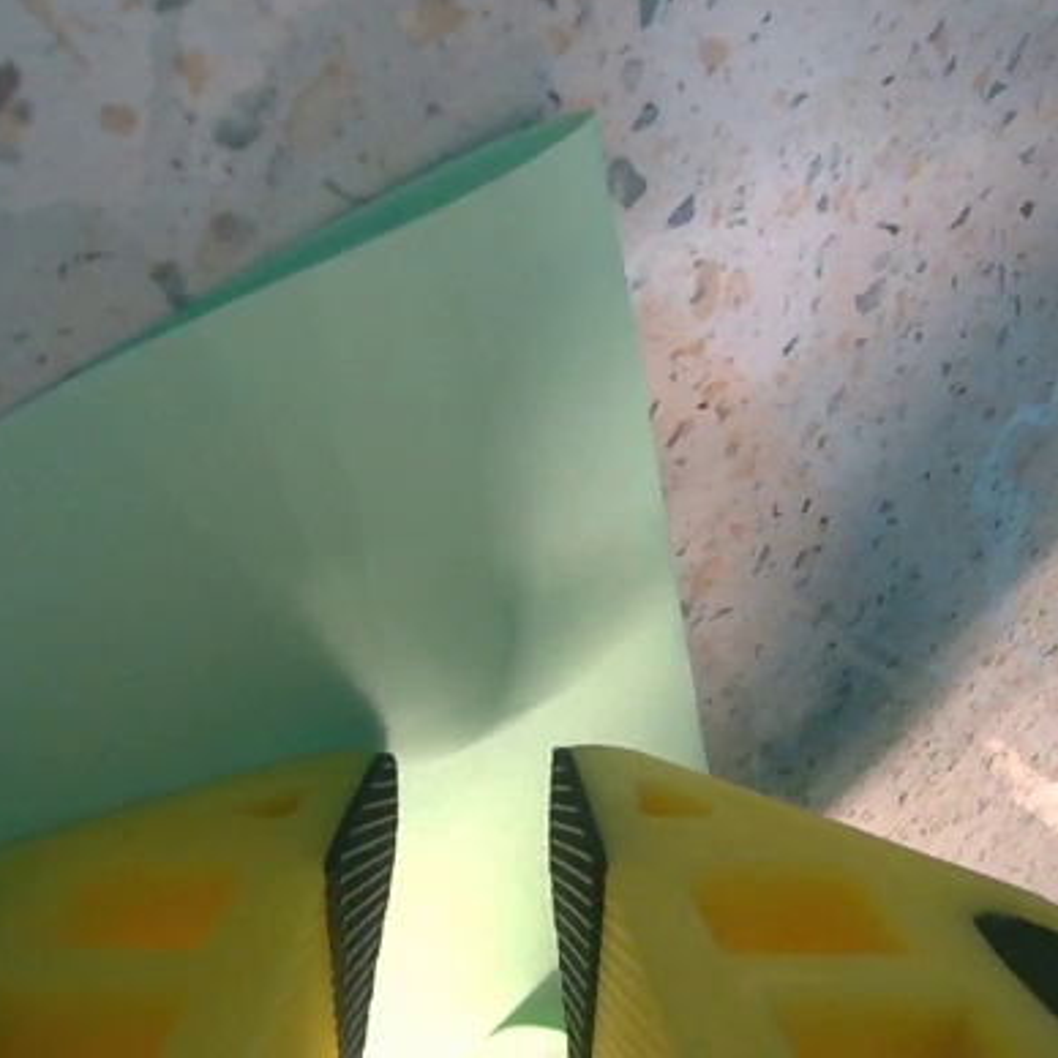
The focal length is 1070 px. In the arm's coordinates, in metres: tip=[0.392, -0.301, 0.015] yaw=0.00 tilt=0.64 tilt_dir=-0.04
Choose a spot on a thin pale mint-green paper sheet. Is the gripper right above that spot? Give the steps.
Thin pale mint-green paper sheet: at (350, 511)
Spot straight below the gripper: (441, 767)
Error right in the picture ≈ -0.008 m
Error up in the picture ≈ 0.031 m
Picture right, in the arm's axes = (cos(yaw), sin(yaw)) = (cos(0.00), sin(0.00)) = (1.000, 0.000)
Picture up, in the arm's axes = (-sin(yaw), cos(yaw)) = (0.000, 1.000)
Move = error right × picture right + error up × picture up = -0.008 × (1.000, 0.000) + 0.031 × (0.000, 1.000) = (-0.008, 0.031) m
New position = tip + move = (0.392, -0.301) + (-0.008, 0.031) = (0.384, -0.270) m
Length of the move = √((-0.008)² + 0.031²) = 0.032 m
Lined up (within 0.02 m)? 0.032 ≥ 0.02, so no
